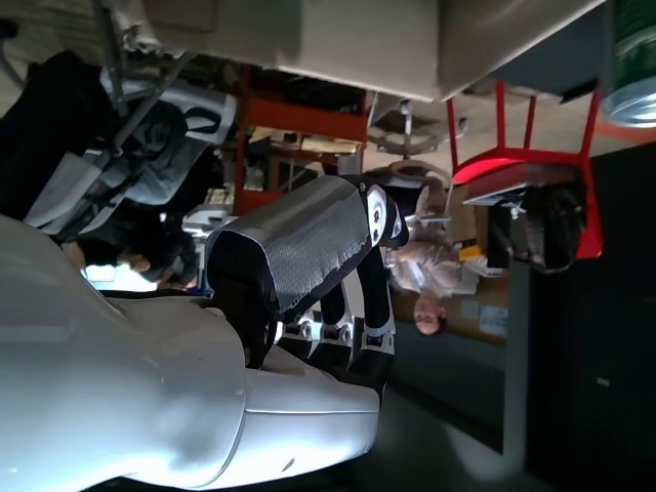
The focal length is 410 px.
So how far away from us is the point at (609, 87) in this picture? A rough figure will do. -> 0.2 metres
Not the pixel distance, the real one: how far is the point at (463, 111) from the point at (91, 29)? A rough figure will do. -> 1.7 metres
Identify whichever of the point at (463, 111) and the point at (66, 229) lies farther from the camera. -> The point at (463, 111)
